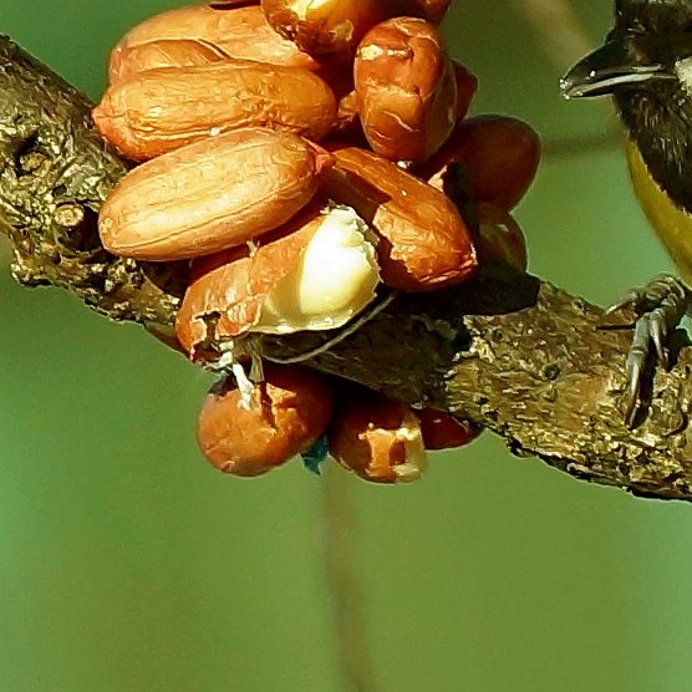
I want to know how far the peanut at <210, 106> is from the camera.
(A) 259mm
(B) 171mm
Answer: B
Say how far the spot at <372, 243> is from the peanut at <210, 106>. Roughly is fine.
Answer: 15mm
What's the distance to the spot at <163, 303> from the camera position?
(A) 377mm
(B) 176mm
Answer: B
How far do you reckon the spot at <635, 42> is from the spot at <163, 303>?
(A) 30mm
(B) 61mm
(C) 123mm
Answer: B
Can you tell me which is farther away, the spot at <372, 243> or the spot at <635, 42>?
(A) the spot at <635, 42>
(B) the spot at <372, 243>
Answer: A
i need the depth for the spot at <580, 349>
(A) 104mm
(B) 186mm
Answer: B
